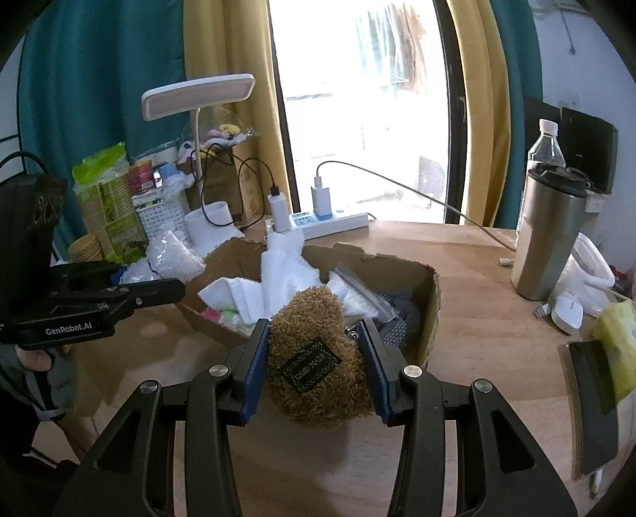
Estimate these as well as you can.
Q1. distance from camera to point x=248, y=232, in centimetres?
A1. 49.2 centimetres.

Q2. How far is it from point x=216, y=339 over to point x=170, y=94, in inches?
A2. 11.7 inches.

